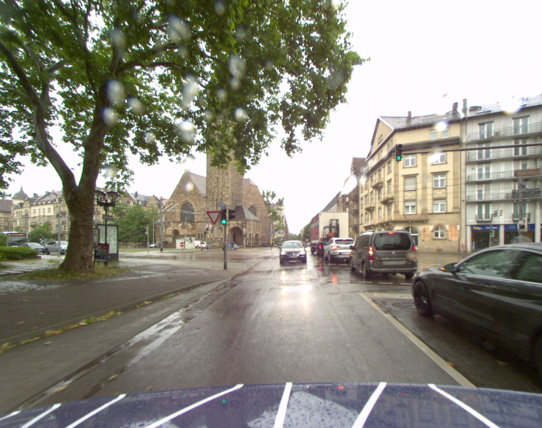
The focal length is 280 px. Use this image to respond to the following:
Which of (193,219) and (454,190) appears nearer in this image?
(454,190)

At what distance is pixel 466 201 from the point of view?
3720cm

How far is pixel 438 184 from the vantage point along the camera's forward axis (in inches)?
1782

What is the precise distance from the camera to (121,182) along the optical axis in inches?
801

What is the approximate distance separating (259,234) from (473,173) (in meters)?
48.0

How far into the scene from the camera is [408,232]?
1595 inches

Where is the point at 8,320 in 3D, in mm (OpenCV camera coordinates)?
(-5104, 2115, 5617)

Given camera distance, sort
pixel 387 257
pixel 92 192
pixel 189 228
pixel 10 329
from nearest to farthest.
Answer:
pixel 10 329, pixel 387 257, pixel 92 192, pixel 189 228

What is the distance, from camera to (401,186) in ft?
136

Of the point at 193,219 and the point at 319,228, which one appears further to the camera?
the point at 193,219

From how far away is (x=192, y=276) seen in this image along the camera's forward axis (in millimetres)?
12388

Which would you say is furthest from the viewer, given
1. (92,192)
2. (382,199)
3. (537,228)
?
(382,199)

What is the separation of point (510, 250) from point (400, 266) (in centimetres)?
4653

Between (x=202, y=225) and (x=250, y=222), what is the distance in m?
14.3

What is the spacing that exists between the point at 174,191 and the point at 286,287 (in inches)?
2977

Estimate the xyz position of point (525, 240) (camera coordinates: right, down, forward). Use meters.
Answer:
(35.90, 3.66, 36.44)

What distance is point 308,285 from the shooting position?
9.62m

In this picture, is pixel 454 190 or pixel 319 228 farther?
pixel 454 190

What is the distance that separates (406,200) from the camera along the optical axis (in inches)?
1615

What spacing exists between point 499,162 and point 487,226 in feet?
27.9

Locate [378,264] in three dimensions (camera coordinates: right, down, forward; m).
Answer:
(3.69, 1.74, 9.12)

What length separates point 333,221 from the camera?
75.7 ft

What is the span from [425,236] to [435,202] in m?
5.07
